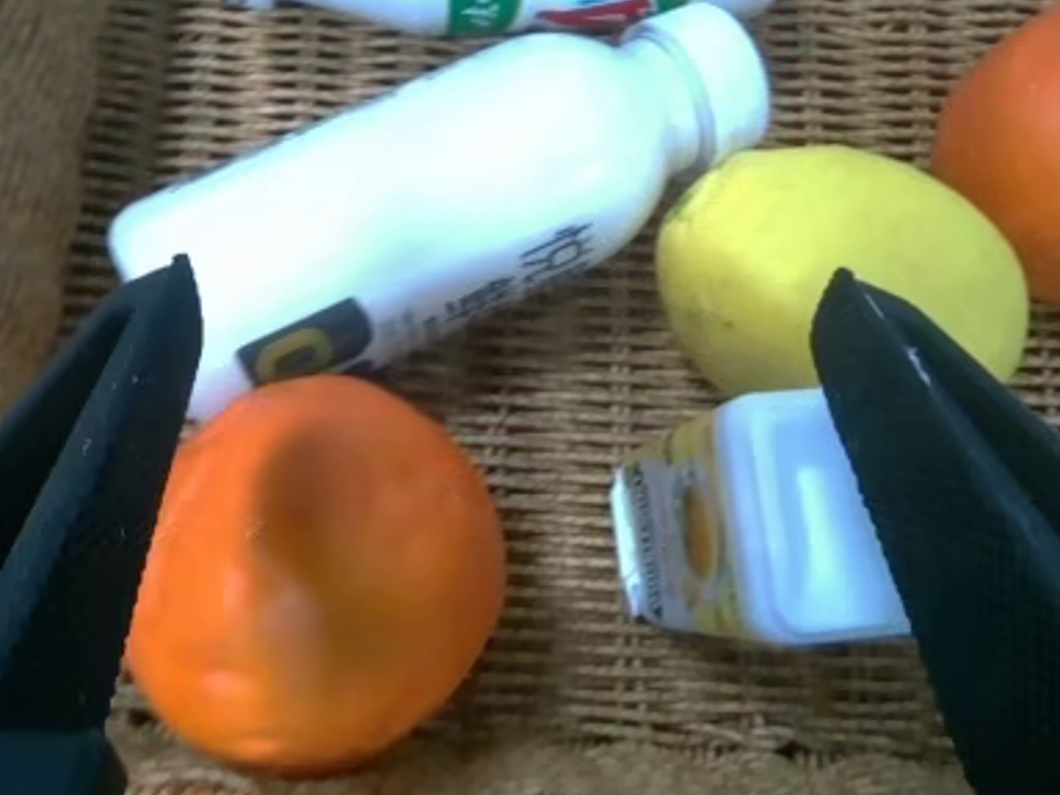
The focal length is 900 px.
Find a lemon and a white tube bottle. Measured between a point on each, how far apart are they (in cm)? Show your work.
Lemon: at (796, 213), depth ~ 18.3 cm
White tube bottle: at (473, 186), depth ~ 19.2 cm
Offset across the image ~ 6.6 cm
Depth offset = 19.2 - 18.3 = 0.9 cm
Distance = sqrt(offset across the image**2 + depth offset**2) = sqrt(6.6**2 + 0.9**2) = 6.7 cm
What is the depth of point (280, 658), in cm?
14.6
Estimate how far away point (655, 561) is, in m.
0.19
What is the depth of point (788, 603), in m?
0.14
